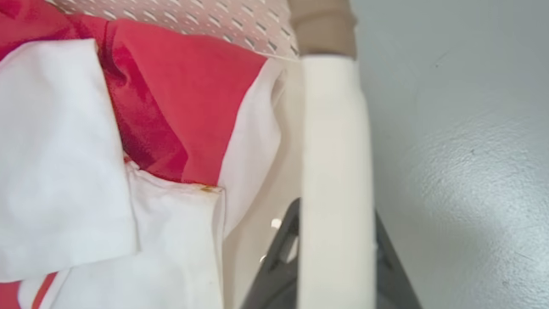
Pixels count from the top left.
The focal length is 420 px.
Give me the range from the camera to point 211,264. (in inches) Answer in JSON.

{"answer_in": 7.4}

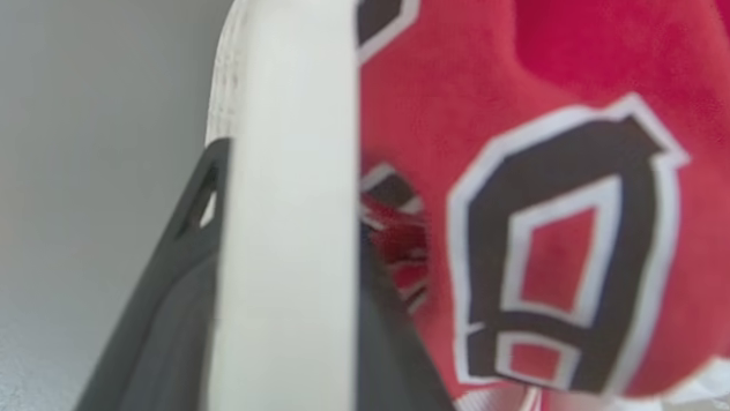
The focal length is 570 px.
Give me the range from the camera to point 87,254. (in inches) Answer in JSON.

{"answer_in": 7.9}

